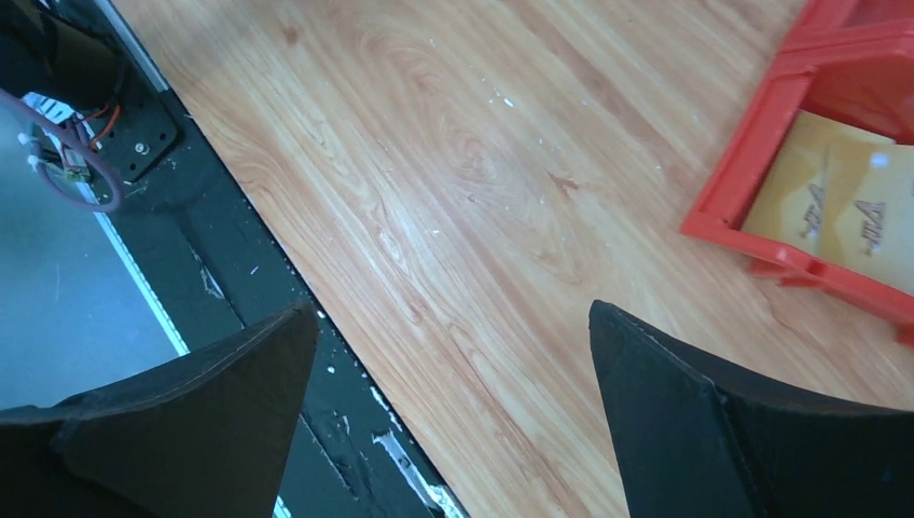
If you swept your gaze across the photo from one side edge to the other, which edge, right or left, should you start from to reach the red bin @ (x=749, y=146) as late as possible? left
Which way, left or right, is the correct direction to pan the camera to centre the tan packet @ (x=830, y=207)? right
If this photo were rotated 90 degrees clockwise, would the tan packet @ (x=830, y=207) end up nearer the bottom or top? bottom
